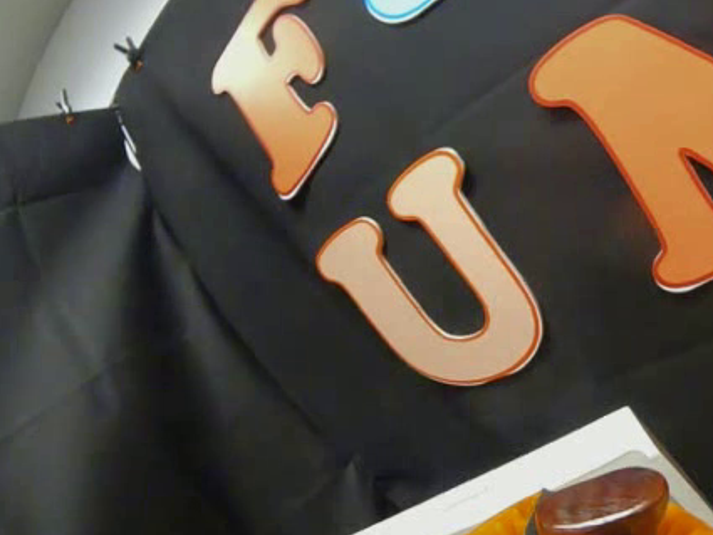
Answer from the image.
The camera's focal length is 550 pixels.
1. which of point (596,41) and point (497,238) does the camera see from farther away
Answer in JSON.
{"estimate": "point (497,238)"}
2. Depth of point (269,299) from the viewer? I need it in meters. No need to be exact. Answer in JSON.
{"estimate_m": 0.93}
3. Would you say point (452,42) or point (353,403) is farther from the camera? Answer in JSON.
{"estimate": "point (353,403)"}
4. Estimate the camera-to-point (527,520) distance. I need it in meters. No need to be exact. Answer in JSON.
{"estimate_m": 0.12}
